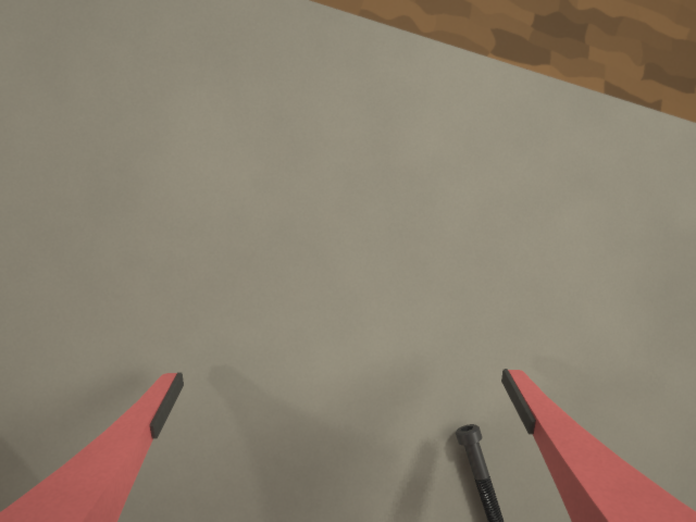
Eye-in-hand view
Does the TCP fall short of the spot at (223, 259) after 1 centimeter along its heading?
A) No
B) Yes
B) Yes
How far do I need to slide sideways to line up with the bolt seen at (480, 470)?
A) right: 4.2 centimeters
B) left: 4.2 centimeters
A) right: 4.2 centimeters
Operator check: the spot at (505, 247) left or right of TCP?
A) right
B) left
A) right
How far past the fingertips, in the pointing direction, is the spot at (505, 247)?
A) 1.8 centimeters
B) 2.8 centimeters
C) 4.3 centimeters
C) 4.3 centimeters
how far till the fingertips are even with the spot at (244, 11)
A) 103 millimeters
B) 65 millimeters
B) 65 millimeters
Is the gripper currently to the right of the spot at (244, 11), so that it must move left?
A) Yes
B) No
A) Yes
